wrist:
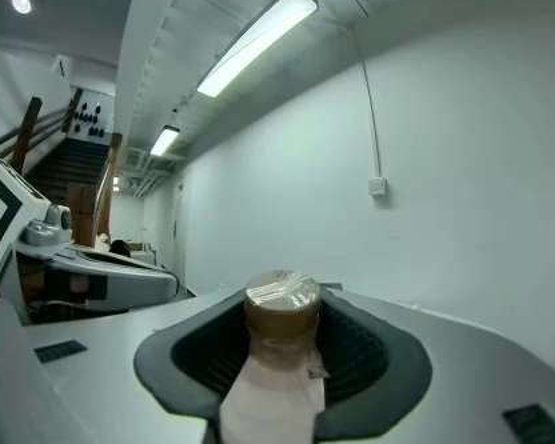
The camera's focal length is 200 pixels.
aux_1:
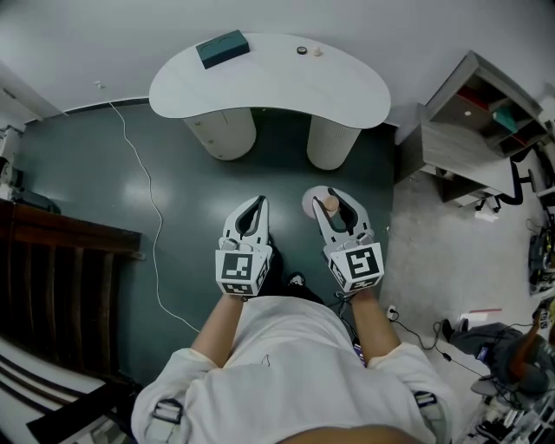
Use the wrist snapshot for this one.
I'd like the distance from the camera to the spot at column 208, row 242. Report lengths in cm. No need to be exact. 265
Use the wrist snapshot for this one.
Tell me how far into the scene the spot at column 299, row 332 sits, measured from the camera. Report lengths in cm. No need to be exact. 8
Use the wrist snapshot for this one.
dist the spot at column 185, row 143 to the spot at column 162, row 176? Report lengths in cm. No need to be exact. 162
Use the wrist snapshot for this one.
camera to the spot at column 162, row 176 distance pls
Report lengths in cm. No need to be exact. 470
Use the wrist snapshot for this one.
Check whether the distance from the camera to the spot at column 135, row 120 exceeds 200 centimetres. yes
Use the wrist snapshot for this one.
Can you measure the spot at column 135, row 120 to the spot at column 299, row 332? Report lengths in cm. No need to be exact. 377
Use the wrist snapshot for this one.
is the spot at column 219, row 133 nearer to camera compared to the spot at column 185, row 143 yes
